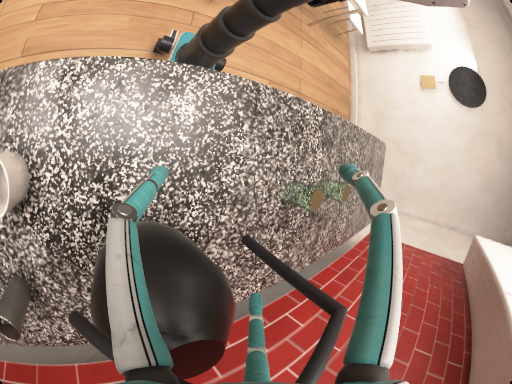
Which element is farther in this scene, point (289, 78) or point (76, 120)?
point (289, 78)

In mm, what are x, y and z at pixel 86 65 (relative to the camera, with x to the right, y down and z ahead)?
(-272, -203, 171)

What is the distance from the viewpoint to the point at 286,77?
1594 millimetres

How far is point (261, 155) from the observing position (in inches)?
17.42

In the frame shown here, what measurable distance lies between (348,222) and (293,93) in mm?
1386

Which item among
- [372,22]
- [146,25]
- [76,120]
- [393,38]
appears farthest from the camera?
[372,22]

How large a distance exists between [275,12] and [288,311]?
0.893 metres

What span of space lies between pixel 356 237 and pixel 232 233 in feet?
4.583

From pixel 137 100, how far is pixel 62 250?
29.7 centimetres

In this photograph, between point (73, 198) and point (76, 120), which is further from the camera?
point (73, 198)

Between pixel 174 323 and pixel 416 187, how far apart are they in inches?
112.95

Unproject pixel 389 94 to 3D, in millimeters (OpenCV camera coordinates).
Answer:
(1923, -1404, 2039)

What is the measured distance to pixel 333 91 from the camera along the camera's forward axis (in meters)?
2.132

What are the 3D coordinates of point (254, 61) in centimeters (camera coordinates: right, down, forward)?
(-1.3, -108.8, 134.3)

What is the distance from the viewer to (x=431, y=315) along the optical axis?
1.334 feet

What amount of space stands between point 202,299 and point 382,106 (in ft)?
10.054

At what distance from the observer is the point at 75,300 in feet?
0.712

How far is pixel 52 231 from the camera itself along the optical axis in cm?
18.8

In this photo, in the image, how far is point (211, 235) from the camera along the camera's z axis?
40.3cm

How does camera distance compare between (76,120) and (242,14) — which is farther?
(242,14)

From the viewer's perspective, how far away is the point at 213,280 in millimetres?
206

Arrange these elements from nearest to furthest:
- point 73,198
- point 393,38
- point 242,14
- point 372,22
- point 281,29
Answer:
1. point 73,198
2. point 242,14
3. point 281,29
4. point 393,38
5. point 372,22

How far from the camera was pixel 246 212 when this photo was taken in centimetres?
45.2
